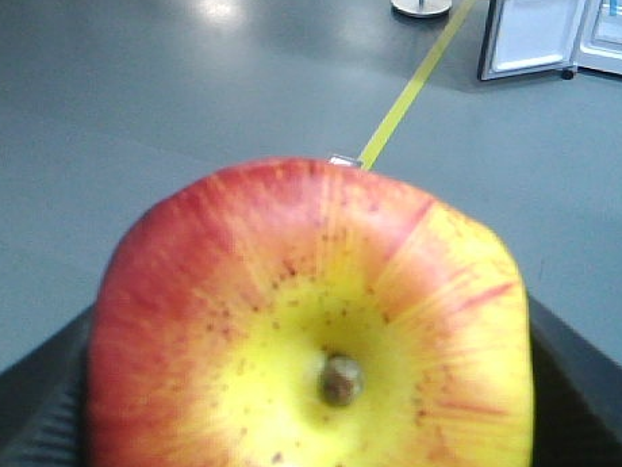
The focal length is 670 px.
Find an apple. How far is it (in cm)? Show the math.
Position in the image: (311, 330)
Edges: (91, 335), (528, 335)
Span in the image = 528 - 91 = 437 px
Physical span ≈ 6.0 cm
Depth = focal length * physical span / span in the image = 670 * 6.0 / 437 = 9.2 cm
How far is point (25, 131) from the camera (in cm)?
225.7
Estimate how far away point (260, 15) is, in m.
2.988
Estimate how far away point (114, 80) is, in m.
2.529
